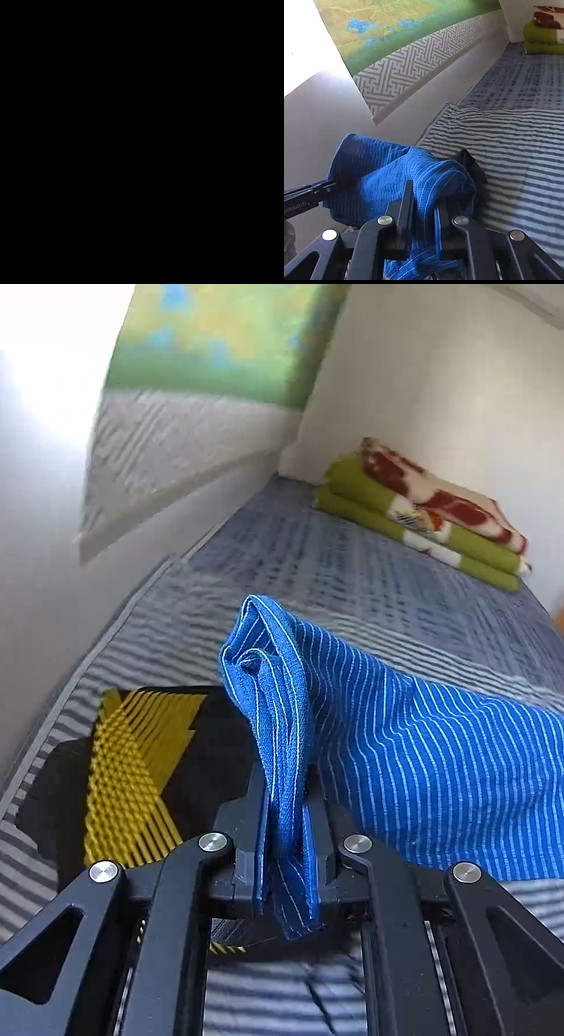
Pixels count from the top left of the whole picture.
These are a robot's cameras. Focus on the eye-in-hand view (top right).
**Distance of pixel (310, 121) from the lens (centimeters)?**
About 35.6 centimeters.

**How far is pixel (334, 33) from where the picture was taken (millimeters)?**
Estimated at 347 millimeters.

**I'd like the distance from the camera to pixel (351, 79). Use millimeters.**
I'd say 411 millimeters.

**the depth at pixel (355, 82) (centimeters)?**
The camera is 41.3 centimeters from pixel (355, 82).

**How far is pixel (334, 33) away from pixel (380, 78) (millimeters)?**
~179 millimeters

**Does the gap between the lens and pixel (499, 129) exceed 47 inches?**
no

